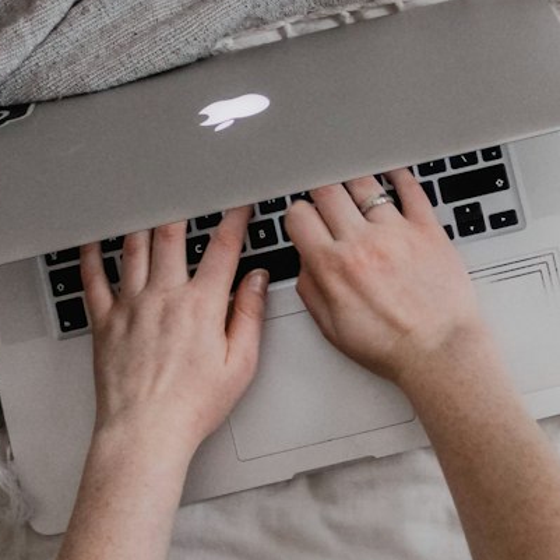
* **spatial distance the open laptop near (273, 152) to the laptop keyboard near (270, 247):** 8.1 centimetres
* **distance from the laptop lid near (239, 130) to the point at (249, 285):** 8.5 centimetres
* **depth reading for the laptop keyboard:** 109.4 centimetres
* **distance camera to the open laptop near (273, 152):** 102.7 centimetres
